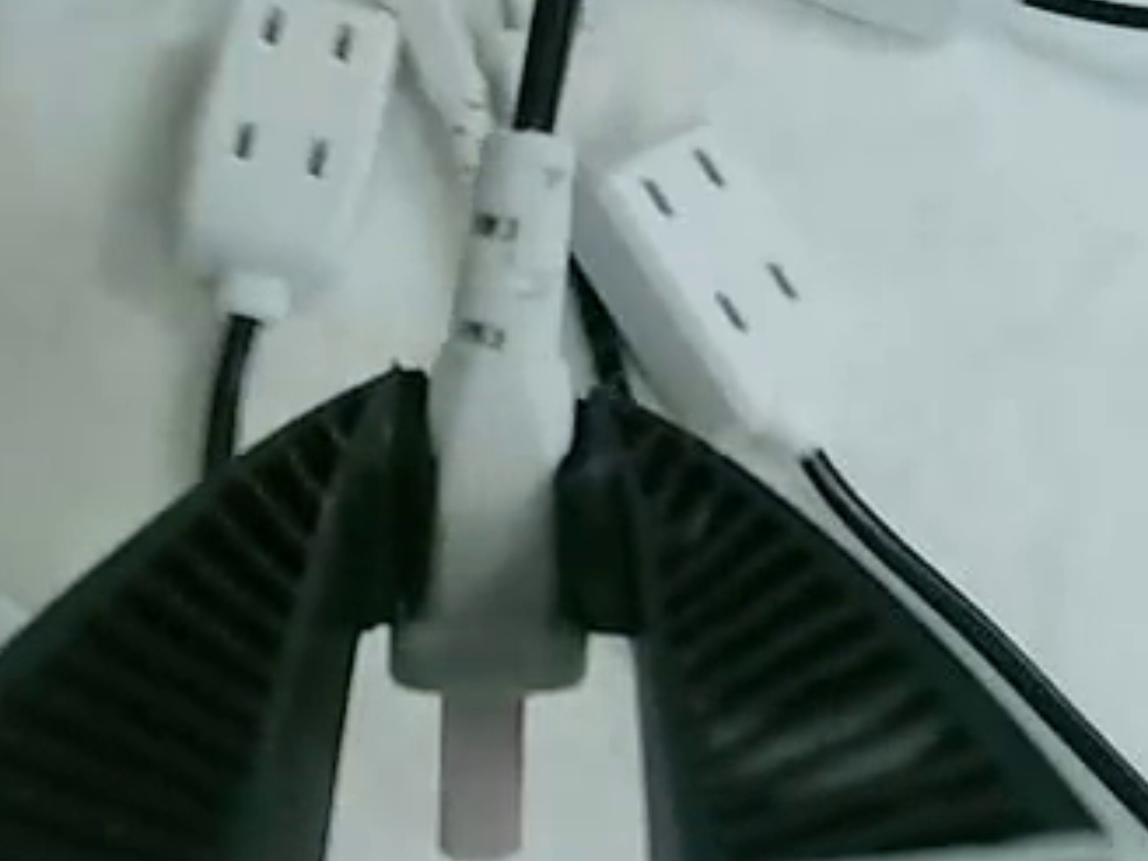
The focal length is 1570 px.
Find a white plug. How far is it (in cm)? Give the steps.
Position in the image: (299, 82)
Edges: (199, 136), (369, 177)
Apparent span = √((369 - 199)² + (177 - 136)²) = 175 px
Actual span ≈ 2.8 cm
Distance = focal length · actual span / apparent span = 1570 · 2.8 / 175 = 25.1 cm
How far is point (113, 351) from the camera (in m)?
0.254
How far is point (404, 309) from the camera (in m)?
0.267
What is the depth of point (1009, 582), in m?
0.267
